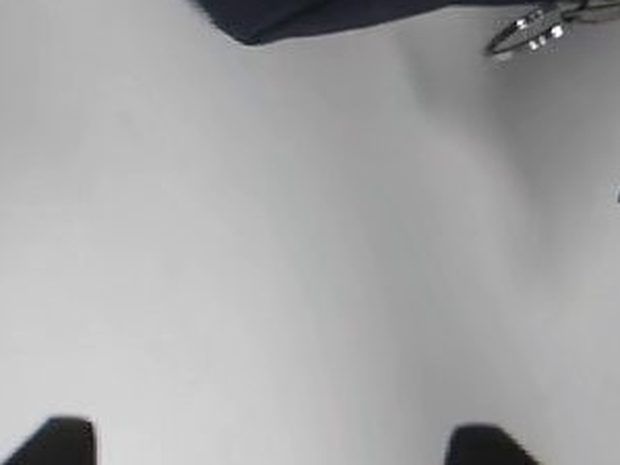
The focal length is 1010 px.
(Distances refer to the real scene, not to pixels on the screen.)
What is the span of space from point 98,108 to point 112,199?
23 millimetres

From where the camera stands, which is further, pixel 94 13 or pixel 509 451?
pixel 94 13

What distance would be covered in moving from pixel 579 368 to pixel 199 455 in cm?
12.7

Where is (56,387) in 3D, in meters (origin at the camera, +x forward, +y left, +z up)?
(0.249, 0.063, -0.038)

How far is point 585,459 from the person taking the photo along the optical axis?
32.4 cm

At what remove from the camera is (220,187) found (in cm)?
26.4

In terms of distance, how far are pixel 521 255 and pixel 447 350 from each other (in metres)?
0.037

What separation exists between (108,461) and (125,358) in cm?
2.7

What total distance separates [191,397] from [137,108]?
76 mm

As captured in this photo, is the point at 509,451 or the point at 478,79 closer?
the point at 509,451

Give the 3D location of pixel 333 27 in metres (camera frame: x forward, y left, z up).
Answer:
(0.237, -0.005, 0.047)

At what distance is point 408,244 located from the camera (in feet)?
0.952

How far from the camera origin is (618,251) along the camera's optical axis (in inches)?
12.77

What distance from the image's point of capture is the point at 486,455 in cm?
10.8

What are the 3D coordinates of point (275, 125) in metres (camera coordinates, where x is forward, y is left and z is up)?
(0.269, 0.009, 0.028)

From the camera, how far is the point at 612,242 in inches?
12.73

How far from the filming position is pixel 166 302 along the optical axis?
260mm

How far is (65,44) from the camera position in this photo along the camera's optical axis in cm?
24.5

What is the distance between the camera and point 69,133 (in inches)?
9.71

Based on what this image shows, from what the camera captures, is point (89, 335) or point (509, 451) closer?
point (509, 451)

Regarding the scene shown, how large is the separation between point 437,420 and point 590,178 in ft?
0.290
